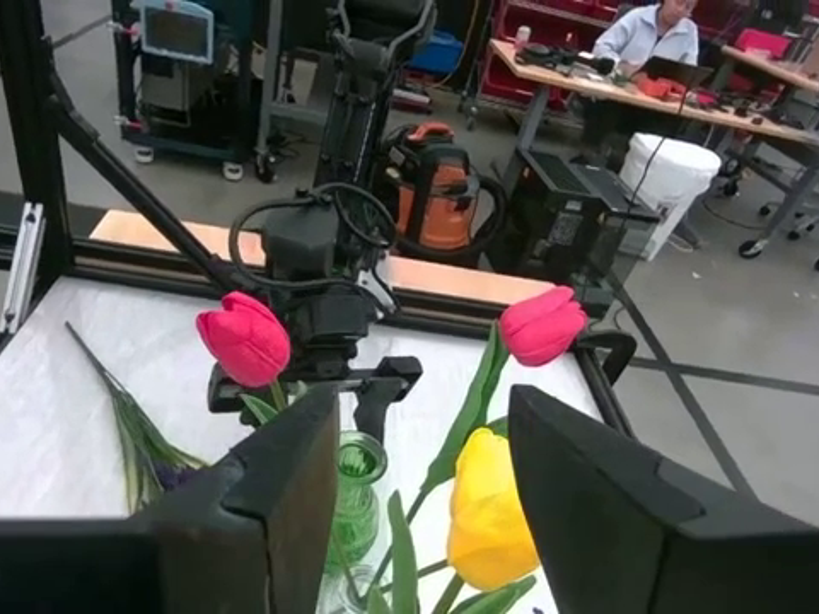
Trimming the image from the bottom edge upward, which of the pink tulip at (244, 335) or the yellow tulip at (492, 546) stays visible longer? the pink tulip
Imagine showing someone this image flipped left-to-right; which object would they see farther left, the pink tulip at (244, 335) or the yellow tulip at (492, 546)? the yellow tulip
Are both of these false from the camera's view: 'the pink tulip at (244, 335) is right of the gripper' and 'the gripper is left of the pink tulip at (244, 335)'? yes
